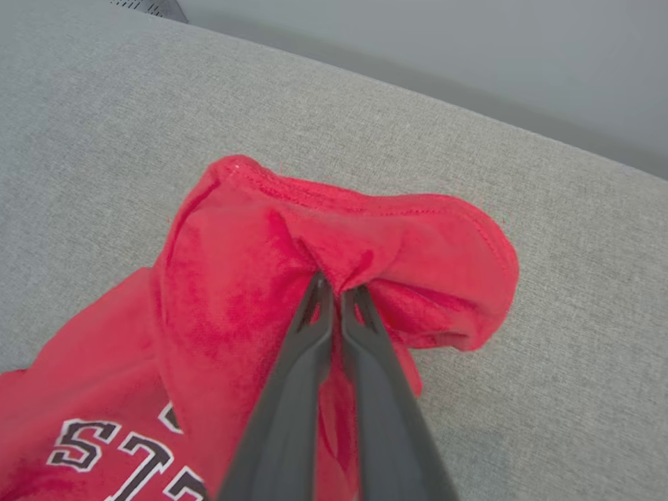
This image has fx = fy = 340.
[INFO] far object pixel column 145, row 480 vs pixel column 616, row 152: pixel column 616, row 152
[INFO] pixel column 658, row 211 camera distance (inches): 8.5
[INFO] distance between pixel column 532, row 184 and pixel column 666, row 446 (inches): 6.2
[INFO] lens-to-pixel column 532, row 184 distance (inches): 8.8
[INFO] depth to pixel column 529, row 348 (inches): 7.3
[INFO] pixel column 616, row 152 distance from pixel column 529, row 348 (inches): 13.2
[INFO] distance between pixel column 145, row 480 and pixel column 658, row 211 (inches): 13.2
